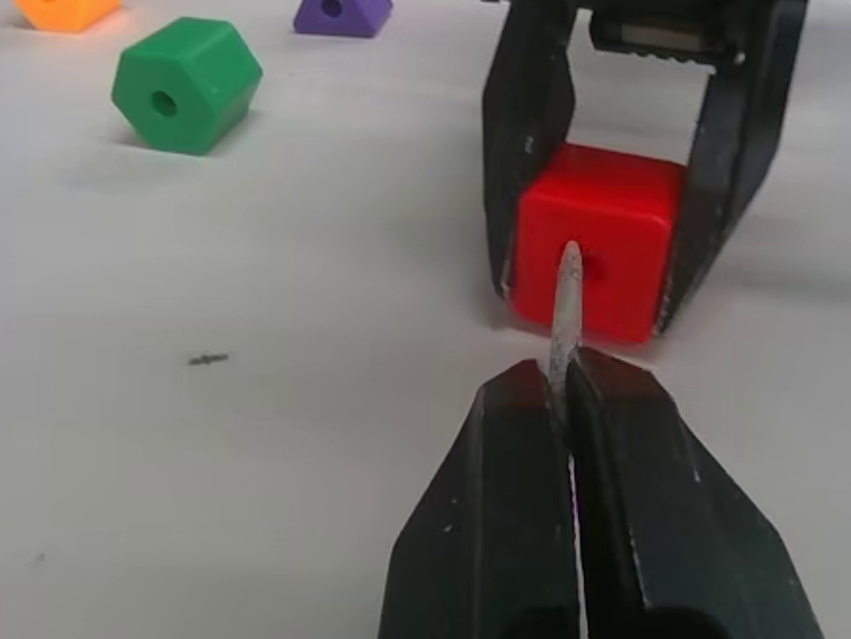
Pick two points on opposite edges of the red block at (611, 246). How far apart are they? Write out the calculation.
Actual span ≈ 3.0 cm
Edges: (515, 228), (670, 257)
Apparent span = √((670 − 515)² + (257 − 228)²) = 158 px
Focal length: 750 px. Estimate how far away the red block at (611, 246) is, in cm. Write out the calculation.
Depth = focal length × actual span / apparent span = 750 × 3.0 / 158 = 14.2 cm
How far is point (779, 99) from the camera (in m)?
0.142
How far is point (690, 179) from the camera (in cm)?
14.1
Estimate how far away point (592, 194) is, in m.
0.144
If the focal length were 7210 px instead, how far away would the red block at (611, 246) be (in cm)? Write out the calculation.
Depth = focal length × actual span / apparent span = 7210 × 3.0 / 158 = 136.9 cm
